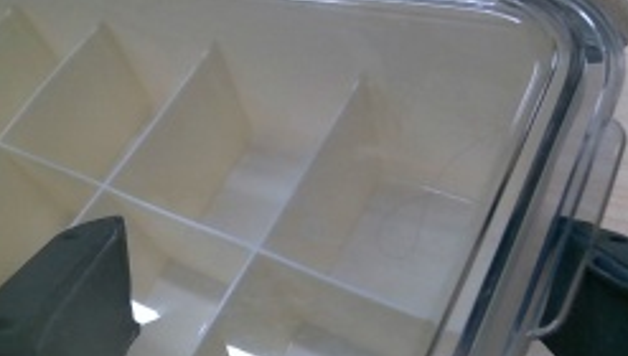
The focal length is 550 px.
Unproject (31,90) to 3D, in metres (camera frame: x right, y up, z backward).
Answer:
(-0.128, 0.040, -0.247)

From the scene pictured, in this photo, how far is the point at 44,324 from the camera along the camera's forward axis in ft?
0.215

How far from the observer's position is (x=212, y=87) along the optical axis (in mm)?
193

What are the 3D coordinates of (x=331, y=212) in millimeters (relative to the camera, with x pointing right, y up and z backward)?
(5, -11, -173)

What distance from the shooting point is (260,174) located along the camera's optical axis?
0.211m

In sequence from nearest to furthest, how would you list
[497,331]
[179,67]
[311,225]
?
[497,331] → [311,225] → [179,67]

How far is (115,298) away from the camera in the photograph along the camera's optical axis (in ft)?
0.290

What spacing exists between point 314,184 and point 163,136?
0.056 metres

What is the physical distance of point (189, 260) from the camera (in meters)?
0.183

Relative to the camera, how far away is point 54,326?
0.067m

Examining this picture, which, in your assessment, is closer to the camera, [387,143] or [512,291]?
[512,291]

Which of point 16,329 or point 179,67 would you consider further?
point 179,67

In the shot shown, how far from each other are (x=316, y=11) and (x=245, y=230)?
8.1 centimetres

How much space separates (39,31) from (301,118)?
132 mm

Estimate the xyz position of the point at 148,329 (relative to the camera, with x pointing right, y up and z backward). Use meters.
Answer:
(-0.057, -0.052, -0.183)

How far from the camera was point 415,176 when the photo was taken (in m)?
0.189

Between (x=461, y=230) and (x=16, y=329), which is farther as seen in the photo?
(x=461, y=230)

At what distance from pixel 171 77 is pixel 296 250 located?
0.097 meters

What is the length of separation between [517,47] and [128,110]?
15.9cm

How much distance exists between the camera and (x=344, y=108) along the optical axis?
6.38 inches

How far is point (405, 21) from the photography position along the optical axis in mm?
145

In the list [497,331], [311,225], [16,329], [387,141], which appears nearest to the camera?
[16,329]

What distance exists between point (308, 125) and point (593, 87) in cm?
10.3
